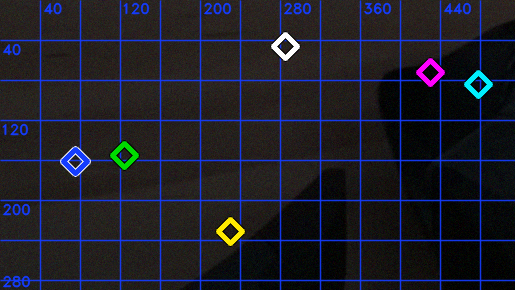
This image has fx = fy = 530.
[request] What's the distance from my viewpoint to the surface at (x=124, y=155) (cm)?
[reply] That's 12.1 centimeters.
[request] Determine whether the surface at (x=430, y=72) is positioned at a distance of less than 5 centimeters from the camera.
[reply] no
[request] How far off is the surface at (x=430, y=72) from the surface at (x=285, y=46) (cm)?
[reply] That's roughly 3.8 centimeters.
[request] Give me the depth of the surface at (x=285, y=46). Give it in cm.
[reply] About 13.6 centimeters.
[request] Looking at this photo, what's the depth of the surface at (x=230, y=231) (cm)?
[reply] 12.2 centimeters or so.
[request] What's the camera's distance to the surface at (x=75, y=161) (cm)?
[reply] Maybe 11.8 centimeters.
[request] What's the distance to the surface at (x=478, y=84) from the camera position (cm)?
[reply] Roughly 12.7 centimeters from the viewpoint.
